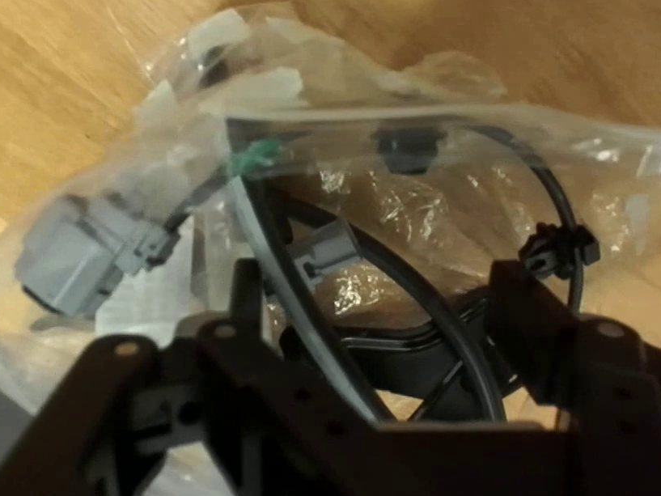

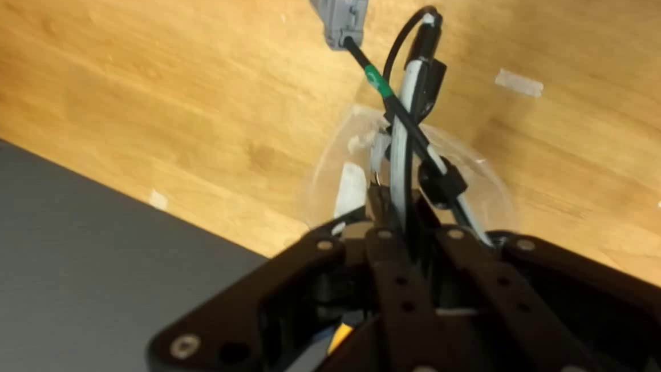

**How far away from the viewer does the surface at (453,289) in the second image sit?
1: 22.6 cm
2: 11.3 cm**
2

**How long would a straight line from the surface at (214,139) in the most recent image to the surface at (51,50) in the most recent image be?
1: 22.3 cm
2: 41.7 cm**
1

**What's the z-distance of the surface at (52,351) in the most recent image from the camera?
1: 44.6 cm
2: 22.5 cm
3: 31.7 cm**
1

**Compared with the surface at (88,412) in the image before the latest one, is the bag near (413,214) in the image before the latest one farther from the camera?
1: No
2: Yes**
2

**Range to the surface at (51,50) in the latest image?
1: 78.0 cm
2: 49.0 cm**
2

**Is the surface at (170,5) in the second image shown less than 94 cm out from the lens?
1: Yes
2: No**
1

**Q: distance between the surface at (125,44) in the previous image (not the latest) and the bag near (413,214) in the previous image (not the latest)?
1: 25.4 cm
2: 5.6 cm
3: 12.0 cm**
3

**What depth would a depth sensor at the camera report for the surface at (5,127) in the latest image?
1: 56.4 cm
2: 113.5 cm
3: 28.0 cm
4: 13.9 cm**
1

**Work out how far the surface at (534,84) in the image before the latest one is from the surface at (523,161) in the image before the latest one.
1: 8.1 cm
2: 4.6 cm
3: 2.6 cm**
3

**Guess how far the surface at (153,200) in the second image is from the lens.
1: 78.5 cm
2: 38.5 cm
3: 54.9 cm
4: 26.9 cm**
3

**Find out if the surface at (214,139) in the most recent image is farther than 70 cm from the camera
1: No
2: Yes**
1

